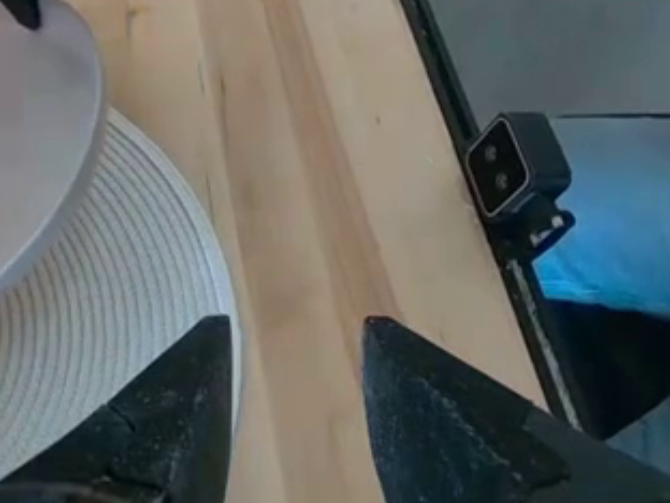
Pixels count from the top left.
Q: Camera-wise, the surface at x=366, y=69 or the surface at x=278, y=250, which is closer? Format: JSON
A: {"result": "surface at x=278, y=250"}
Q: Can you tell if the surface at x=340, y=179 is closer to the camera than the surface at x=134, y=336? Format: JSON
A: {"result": false}
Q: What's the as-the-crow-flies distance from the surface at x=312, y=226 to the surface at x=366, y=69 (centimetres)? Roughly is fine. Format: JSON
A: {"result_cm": 13}
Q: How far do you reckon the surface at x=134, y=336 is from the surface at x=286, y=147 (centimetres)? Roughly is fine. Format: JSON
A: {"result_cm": 14}
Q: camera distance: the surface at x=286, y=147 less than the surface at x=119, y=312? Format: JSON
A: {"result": false}
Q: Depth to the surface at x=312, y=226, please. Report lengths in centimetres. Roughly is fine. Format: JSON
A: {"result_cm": 38}
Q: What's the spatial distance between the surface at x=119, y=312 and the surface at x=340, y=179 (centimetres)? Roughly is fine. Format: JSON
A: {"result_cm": 15}
